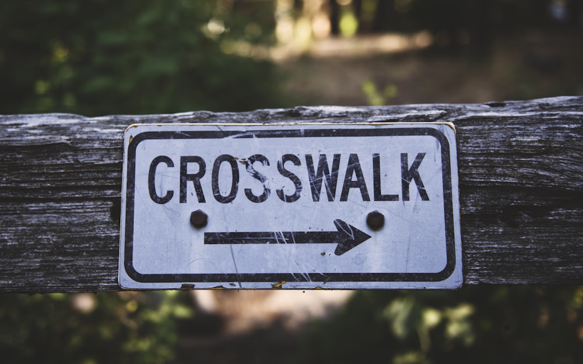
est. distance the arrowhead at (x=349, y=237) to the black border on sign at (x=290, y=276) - 0.063 metres
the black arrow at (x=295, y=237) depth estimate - 0.398 metres
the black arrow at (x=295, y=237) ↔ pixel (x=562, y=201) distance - 0.244 metres
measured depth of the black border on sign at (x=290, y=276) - 0.393 metres
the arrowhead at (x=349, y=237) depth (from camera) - 0.397 metres
